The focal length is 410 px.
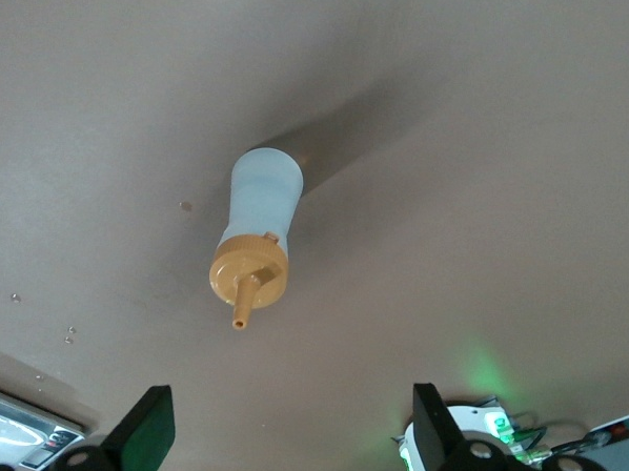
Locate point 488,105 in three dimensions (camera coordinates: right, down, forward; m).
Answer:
(0.159, -0.119, 0.370)

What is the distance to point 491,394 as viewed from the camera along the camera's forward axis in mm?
614

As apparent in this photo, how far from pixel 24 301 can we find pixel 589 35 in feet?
2.158

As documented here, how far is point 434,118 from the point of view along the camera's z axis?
376 mm

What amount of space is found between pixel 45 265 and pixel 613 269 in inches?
26.35

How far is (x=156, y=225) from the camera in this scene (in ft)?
1.443

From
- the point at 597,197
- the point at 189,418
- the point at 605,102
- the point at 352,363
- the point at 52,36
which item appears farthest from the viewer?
the point at 189,418

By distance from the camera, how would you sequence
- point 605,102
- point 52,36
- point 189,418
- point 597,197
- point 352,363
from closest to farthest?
point 52,36 < point 605,102 < point 597,197 < point 352,363 < point 189,418

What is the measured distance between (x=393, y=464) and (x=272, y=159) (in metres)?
0.626

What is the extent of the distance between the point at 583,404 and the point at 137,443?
73.0 centimetres

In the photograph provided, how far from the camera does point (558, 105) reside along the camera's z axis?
37.0 centimetres

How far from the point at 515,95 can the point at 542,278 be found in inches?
9.26

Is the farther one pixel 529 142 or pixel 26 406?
pixel 26 406

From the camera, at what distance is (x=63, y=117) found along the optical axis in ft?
1.229

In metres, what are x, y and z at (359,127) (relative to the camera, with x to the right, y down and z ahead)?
(0.042, -0.101, 0.381)

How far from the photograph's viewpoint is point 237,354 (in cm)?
55.8

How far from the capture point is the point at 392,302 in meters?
0.504

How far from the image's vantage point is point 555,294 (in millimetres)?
501

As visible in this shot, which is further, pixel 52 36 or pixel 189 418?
pixel 189 418

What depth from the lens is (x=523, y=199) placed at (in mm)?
424

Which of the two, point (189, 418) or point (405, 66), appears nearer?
point (405, 66)

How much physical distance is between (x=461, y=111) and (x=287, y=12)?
0.176m

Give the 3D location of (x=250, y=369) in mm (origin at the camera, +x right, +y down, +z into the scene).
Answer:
(-90, 191, 576)
